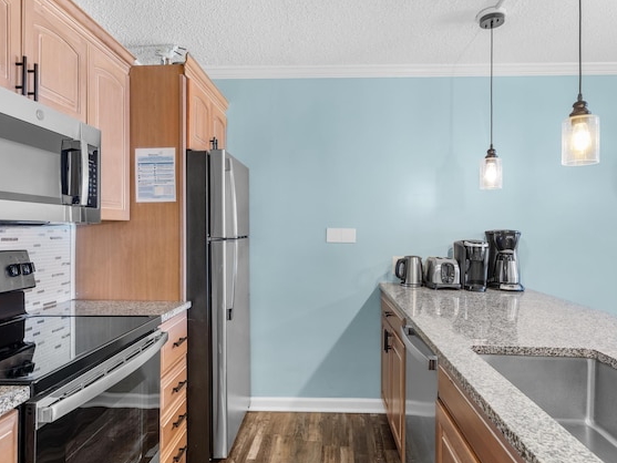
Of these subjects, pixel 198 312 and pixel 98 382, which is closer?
pixel 98 382

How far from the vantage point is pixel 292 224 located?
2888 mm

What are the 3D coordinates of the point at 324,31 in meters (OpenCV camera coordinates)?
(0.09, -1.15, 2.34)

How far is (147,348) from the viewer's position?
61.4 inches

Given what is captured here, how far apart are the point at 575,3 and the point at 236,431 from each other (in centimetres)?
293

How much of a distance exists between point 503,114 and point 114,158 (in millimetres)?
2524

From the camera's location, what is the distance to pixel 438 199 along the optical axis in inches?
114

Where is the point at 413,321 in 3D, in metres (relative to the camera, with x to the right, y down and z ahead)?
(0.44, 0.38, 1.69)

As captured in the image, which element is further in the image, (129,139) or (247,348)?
(247,348)

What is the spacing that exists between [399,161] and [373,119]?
35cm

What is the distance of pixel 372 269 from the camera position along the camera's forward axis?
113 inches

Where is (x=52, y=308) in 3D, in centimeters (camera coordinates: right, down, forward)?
(-124, 37, 195)

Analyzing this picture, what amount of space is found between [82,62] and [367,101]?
1.81m

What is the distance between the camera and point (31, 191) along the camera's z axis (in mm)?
1357

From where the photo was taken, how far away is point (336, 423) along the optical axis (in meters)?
2.65

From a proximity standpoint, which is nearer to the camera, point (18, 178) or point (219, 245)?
point (18, 178)

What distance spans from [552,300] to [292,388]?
1.75 meters

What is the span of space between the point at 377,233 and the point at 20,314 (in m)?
2.10

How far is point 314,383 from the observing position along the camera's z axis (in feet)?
9.43

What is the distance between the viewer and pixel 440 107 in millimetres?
2874

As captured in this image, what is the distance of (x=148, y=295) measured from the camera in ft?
6.87

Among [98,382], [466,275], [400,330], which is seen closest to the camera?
[98,382]

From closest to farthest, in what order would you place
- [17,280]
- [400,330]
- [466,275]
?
[17,280] < [400,330] < [466,275]
